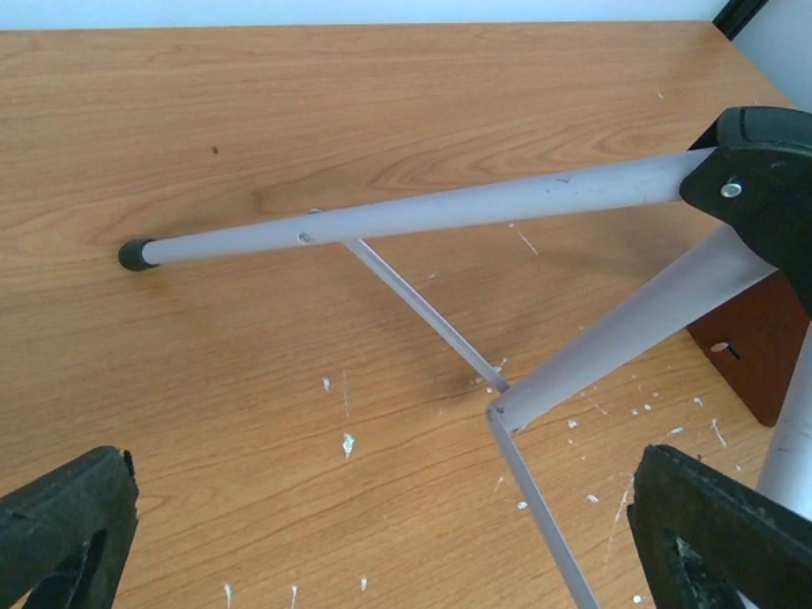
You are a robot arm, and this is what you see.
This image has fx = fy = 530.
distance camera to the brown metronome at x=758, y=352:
14.7 inches
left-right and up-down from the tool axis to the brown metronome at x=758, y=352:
Right by 10.6 inches / down by 5.0 inches
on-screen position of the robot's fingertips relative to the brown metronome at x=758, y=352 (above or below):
Below
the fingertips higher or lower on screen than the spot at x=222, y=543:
Higher
